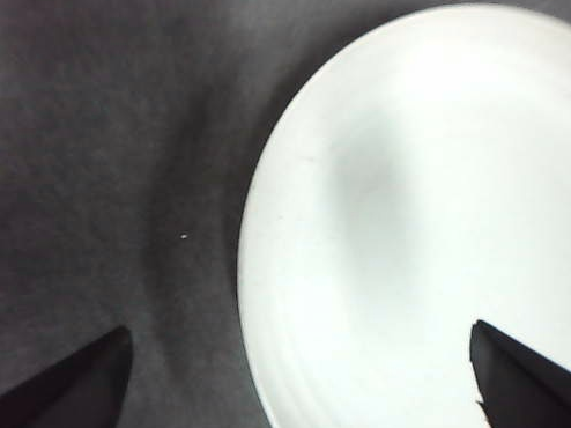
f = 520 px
Q: Nearer to camera: the white plate at (469,236), or point (298,103)? Answer in a sentence.
A: Between the white plate at (469,236) and point (298,103), the lens is nearest to point (298,103).
Q: So how far away from us is point (99,185) in this picture? Answer in a sentence.
A: From the viewpoint of this photo, point (99,185) is 19.1 cm away.
Q: Does point (424,21) sit beyond the 8 cm mark from the camera? (Y/N)
A: Y
Q: Find the distance between point (314,354) and the camera. Answer in a sentence.
A: Point (314,354) lies at roughly 19.3 cm from the camera.
Q: Estimate depth: point (202,147). Answer in a sentence.
A: Relative to the camera, point (202,147) sits at a depth of 20.1 cm.
Q: From the white plate at (469,236), how far is point (168,367)? Answer in a sentence.
A: In the real scene, the white plate at (469,236) and point (168,367) are separated by 12.9 cm, point to point.
Q: Find the depth of point (168,367). Answer in a sentence.
A: By my estimate, point (168,367) is 18.8 cm from the camera.
